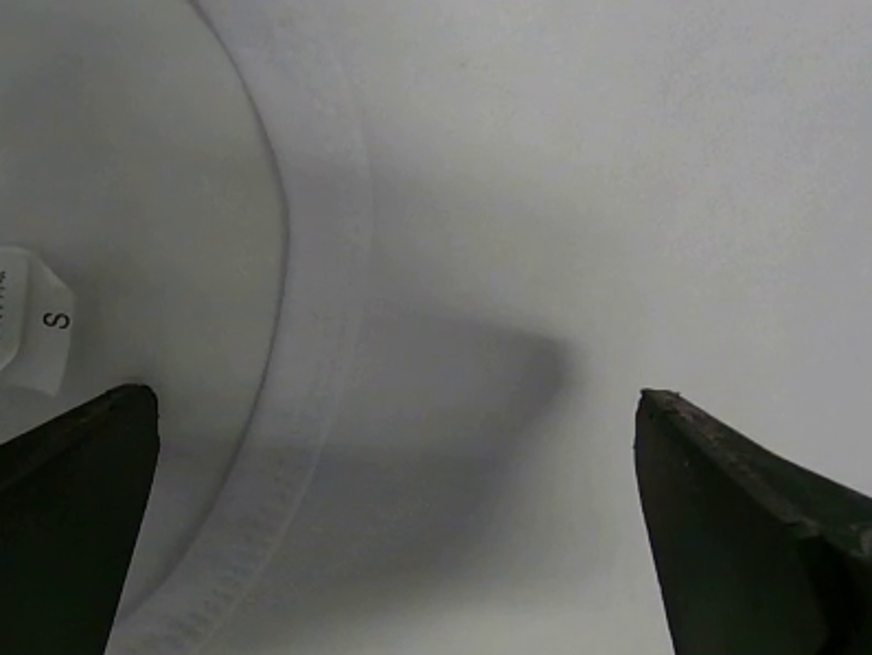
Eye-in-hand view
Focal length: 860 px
**To slide the white t-shirt at (724, 93) toward the centre of the photo, which side of it should you push on, right or left?**
right

**If the robot grabbed at the view's centre and missed the white t-shirt at (724, 93), which way should the next attempt move, right or left?**
right

